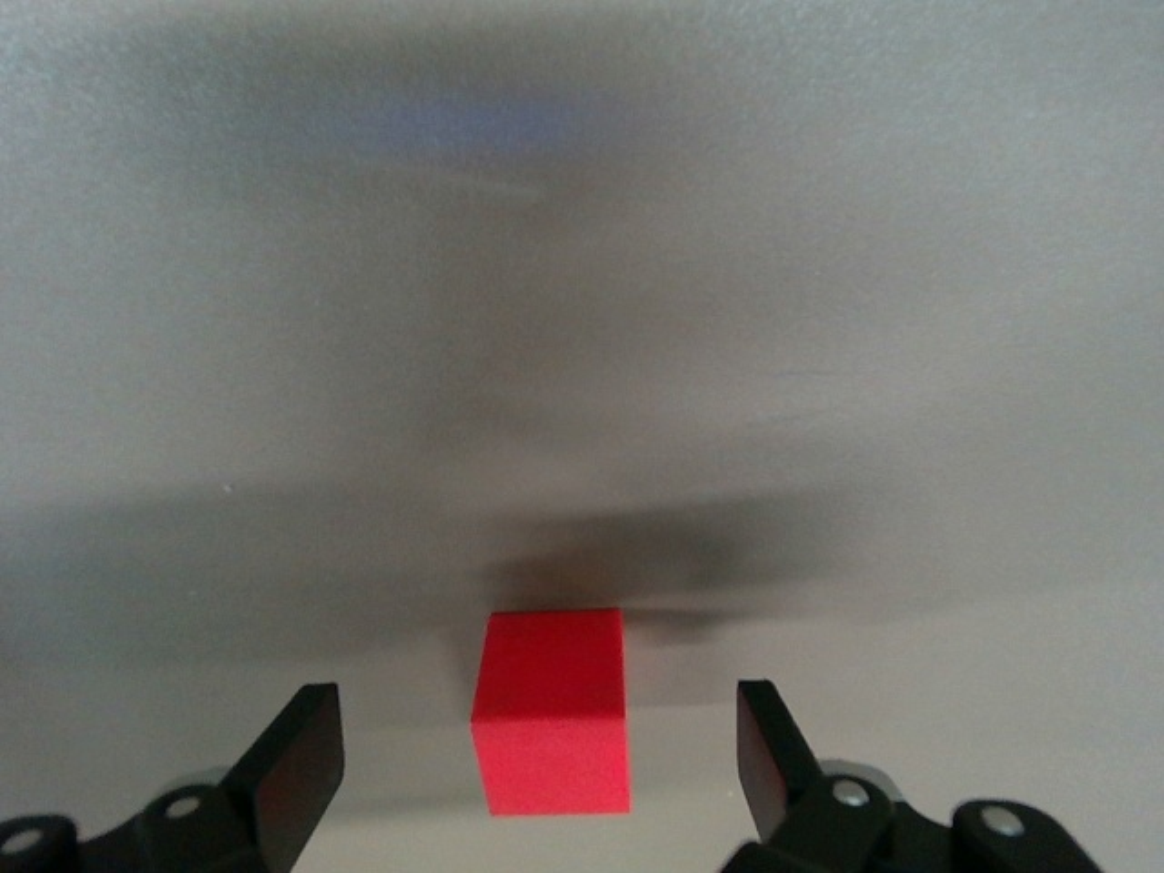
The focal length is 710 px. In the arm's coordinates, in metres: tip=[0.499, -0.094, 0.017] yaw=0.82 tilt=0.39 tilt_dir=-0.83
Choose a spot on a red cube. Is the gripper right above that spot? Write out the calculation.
Red cube: pixel (551, 682)
Where the gripper would land: (539, 695)
Offset right in the picture ≈ 0.002 m
Offset up in the picture ≈ 0.001 m
Picture right, in the arm's axes = (cos(yaw), sin(yaw)) = (cos(0.82), sin(0.82)) = (0.682, 0.731)
Picture up, in the arm's axes = (-sin(yaw), cos(yaw)) = (-0.731, 0.682)
Move = offset right × picture right + offset up × picture up = 0.002 × (0.682, 0.731) + 0.001 × (-0.731, 0.682) = (0.001, 0.002) m
Goal = tip + move = (0.499, -0.094) + (0.001, 0.002) = (0.500, -0.092) m
Distance to move = √(0.001² + 0.002²) = 0.002 m
Lined up (within 0.02 m)? 0.002 < 0.02, so yes
